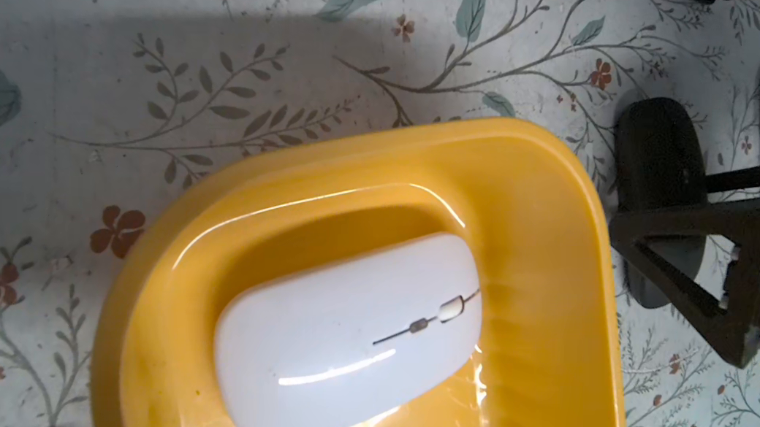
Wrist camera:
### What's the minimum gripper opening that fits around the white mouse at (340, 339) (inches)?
2.2in

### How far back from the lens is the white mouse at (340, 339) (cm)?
16.7cm

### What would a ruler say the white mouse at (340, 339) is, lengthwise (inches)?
4.1in

